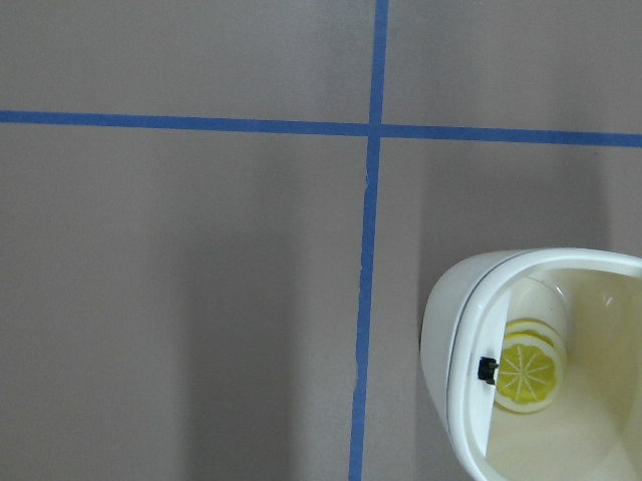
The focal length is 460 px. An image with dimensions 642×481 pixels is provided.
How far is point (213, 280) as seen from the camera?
14.69 inches

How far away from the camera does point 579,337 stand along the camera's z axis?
351 millimetres

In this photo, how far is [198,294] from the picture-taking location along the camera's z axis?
14.71 inches

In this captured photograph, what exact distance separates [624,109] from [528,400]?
0.776ft

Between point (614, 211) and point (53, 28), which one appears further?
point (53, 28)

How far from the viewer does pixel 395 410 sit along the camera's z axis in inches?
14.36

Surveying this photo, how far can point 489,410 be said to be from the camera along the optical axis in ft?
0.766

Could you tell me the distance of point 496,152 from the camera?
1.192 feet

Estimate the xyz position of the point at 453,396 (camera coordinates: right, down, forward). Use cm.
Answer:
(6.5, 7.8, 22.8)

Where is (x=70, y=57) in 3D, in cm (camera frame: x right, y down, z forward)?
(-20.8, -15.0, 38.2)

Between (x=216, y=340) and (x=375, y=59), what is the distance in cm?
25.8

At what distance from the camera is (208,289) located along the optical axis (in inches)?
14.70

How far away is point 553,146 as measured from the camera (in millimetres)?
361

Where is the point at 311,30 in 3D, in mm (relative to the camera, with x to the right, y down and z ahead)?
(-9, -167, 372)

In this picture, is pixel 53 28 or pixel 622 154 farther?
pixel 53 28

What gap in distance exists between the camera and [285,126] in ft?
1.220

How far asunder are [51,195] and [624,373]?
1.523 feet

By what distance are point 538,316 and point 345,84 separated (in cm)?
23.4

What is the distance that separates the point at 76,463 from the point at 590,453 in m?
0.401

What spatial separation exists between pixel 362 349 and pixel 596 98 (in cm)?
26.8
